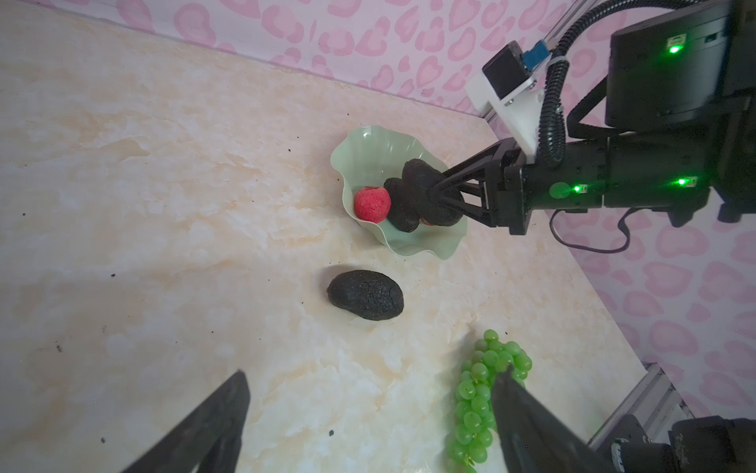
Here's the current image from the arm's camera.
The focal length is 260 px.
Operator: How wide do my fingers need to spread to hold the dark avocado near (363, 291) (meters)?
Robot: 0.049 m
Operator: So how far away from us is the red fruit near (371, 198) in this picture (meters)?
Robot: 0.365 m
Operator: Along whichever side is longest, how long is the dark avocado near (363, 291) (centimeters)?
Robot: 8.6 cm
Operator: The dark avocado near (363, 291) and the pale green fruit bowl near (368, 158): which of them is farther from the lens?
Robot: the pale green fruit bowl
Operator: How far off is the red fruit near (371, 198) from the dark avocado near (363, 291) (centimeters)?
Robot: 12.8 cm
